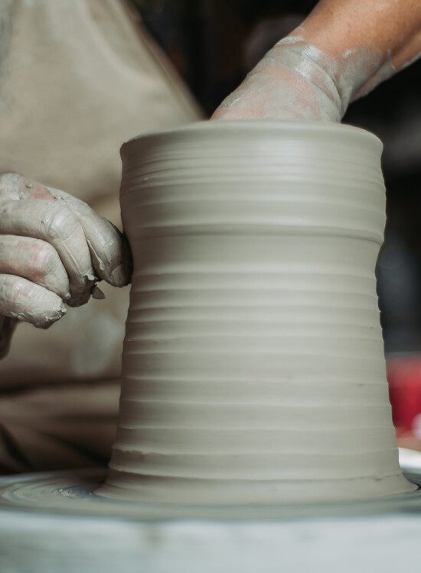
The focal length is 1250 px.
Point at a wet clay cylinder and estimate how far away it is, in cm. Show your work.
Location: (253, 319)
Opposite edges: (253, 124), (253, 503)
Size in the image = 503 - 124 = 379 px
Actual size ≈ 22.5 cm
Depth = focal length * actual size / size in the image = 1250 * 22.5 / 379 = 74.2 cm
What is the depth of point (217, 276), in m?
0.74
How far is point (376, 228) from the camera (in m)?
0.78
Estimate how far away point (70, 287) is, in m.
0.82
